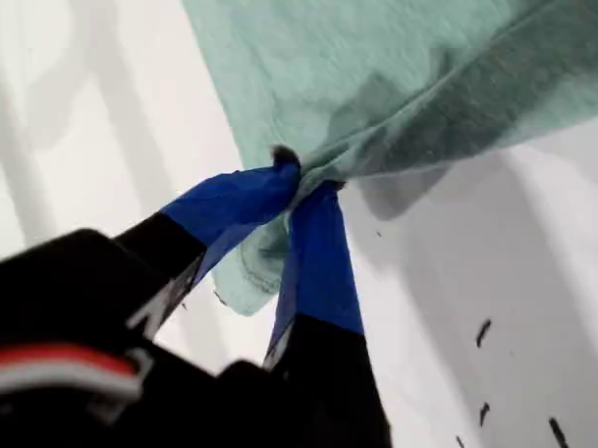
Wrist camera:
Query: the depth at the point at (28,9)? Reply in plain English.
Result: Roughly 0.374 m from the viewpoint.
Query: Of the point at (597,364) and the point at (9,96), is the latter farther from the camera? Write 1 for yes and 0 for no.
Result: 1
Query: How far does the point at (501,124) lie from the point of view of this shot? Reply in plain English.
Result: Approximately 0.186 m.
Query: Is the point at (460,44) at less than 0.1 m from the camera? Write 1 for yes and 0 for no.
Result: 0
